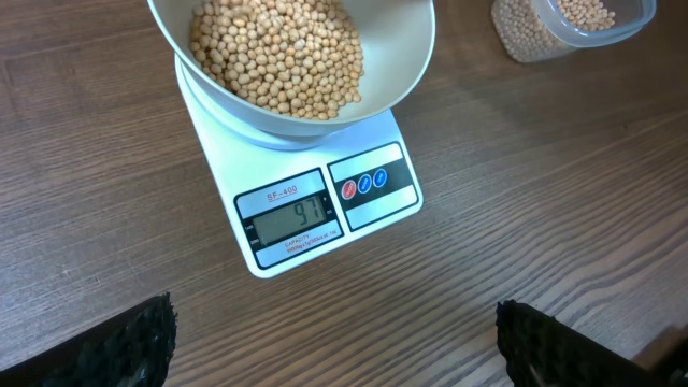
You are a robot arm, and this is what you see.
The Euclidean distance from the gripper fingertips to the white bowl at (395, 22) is 0.225 meters.
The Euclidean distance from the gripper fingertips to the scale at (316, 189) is 0.173 meters.
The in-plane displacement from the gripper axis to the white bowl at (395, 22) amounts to 0.036 meters to the right and 0.073 meters up.
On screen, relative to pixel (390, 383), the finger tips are higher.
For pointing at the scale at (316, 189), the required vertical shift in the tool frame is down.
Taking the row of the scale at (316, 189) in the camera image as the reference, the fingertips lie below it.
